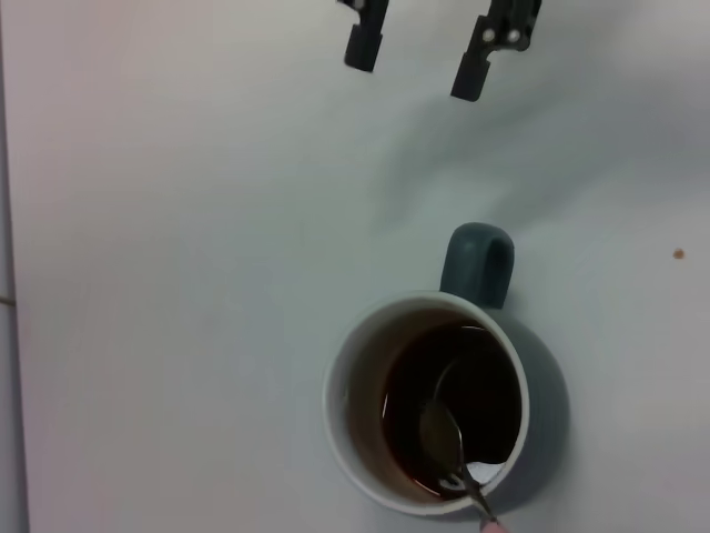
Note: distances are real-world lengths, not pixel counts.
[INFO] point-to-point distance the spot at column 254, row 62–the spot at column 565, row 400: 24.6 cm
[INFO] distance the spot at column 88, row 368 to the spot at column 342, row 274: 19.3 cm
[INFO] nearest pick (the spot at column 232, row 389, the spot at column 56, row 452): the spot at column 232, row 389
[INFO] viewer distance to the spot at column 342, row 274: 33.0 cm
